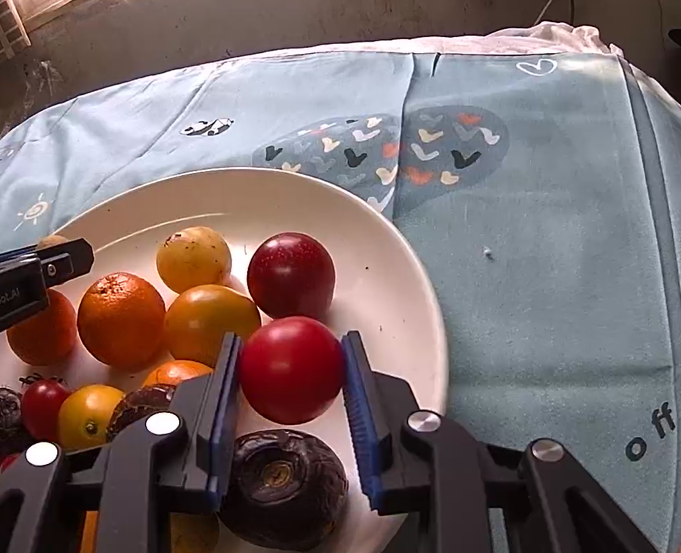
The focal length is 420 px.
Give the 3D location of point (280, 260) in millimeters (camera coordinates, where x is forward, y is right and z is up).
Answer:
(174, -25, 7)

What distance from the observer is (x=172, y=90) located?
43.1 centimetres

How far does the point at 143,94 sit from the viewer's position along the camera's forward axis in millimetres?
445

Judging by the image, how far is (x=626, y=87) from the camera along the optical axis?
26.2cm

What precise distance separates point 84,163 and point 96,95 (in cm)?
23.7

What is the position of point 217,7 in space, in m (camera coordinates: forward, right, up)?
(0.778, -0.270, 0.617)

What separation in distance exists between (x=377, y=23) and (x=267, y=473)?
0.942 meters

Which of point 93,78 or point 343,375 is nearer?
point 343,375

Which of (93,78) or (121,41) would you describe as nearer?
(121,41)

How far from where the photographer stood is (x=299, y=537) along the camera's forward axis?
10.9 cm

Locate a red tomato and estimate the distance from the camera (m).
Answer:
(291, 370), 0.107 m

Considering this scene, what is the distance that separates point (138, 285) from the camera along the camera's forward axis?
17.6 cm

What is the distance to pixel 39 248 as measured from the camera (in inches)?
6.16

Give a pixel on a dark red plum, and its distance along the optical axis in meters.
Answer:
(291, 275), 0.172 meters

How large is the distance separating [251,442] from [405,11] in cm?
93.7

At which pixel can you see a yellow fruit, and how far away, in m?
[193,259], 0.188 m

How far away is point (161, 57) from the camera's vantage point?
0.863 m

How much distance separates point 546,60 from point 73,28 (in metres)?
1.095

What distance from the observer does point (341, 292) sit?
19.6 centimetres

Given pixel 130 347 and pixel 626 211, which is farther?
pixel 626 211
